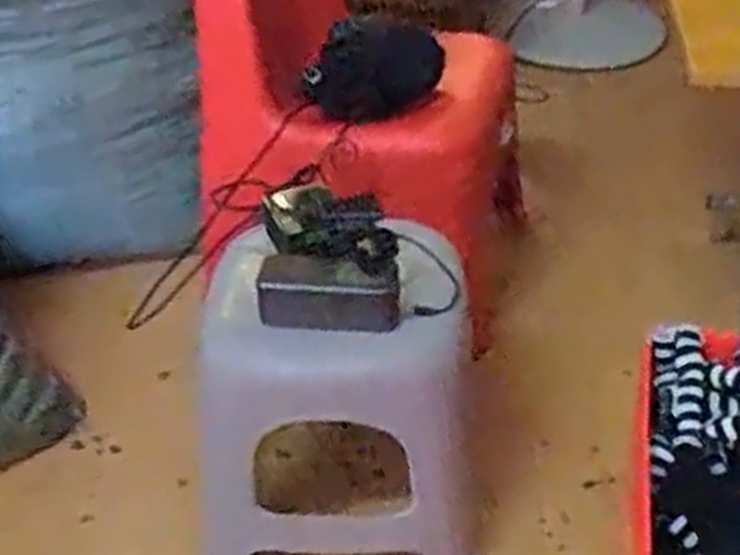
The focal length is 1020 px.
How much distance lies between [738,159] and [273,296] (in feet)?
2.869

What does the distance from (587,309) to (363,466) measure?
2.361 ft

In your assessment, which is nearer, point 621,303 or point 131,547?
point 131,547

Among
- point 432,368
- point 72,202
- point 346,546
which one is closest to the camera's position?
point 432,368

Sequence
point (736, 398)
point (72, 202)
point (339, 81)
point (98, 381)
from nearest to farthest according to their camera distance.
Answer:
point (736, 398)
point (339, 81)
point (98, 381)
point (72, 202)

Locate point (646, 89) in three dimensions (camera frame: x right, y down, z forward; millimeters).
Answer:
(458, -311, 1673)

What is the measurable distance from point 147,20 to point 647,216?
0.828m

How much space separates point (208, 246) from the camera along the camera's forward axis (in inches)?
55.52

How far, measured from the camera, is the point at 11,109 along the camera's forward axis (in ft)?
5.423

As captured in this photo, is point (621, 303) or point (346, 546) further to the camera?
point (621, 303)

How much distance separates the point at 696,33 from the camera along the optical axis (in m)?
1.312

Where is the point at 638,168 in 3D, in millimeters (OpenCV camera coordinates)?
(433, -176, 1622)

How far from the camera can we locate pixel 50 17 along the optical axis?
155.8cm

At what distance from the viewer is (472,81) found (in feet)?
4.772

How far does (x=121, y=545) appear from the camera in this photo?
1261 millimetres

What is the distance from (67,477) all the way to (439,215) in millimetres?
655

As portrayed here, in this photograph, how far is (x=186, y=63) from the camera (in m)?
1.630

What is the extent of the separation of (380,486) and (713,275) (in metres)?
0.820

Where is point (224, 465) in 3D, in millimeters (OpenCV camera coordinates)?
(-149, 194, 1053)

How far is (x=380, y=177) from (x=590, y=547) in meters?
0.608

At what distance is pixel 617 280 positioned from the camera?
1.633 m

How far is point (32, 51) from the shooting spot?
1.598 metres
